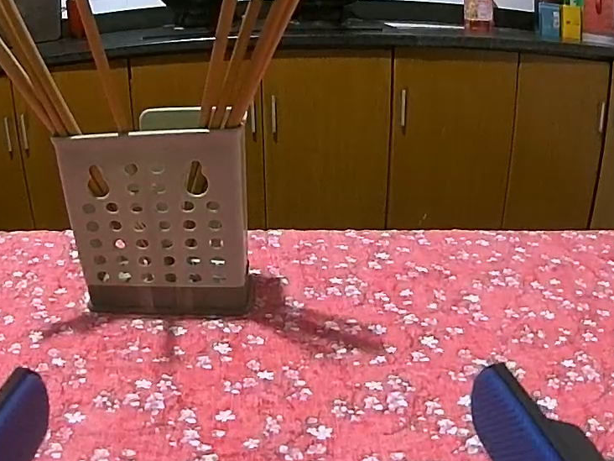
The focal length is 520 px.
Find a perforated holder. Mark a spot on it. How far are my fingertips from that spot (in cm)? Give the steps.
Where the fingertips would meet: at (265, 372), depth ≈ 12.9 cm
Perforated holder: at (153, 200), depth ≈ 34.6 cm
Forward = object depth - fingertip depth = 34.6 - 12.9 = 21.7 cm
Right of the fingertips ≈ -7.4 cm
Down from the fingertips ≈ -5.7 cm
Straight-line distance = √(forward² + right² + down²) = √(21.7² + (-7.4)² + (-5.7)²) = 23.6 cm
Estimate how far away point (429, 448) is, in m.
0.254
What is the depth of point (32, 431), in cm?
9.5
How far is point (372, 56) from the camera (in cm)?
138.4
